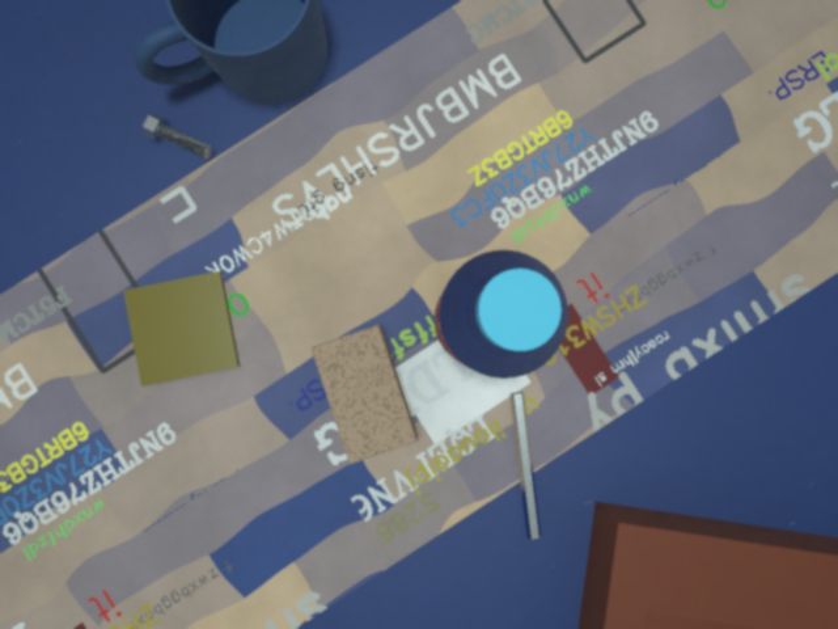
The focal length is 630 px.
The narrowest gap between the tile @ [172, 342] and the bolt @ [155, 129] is 7 centimetres.
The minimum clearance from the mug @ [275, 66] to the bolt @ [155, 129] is 2 centimetres.
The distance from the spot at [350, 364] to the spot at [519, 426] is 10 centimetres.
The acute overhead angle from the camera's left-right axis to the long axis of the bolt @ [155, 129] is 26 degrees.
